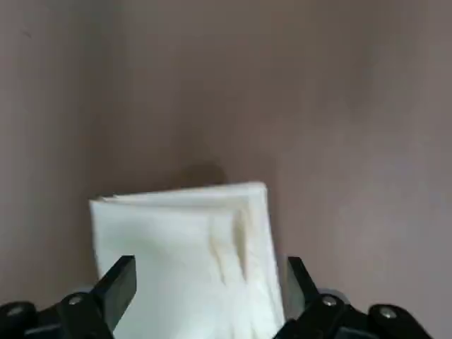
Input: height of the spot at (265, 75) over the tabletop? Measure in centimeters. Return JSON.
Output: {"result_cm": 0.0}
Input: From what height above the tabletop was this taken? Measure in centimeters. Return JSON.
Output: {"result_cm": 32.6}
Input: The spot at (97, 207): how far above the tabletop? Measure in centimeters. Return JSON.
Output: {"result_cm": 1.6}
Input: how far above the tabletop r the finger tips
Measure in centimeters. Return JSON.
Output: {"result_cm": 17.5}
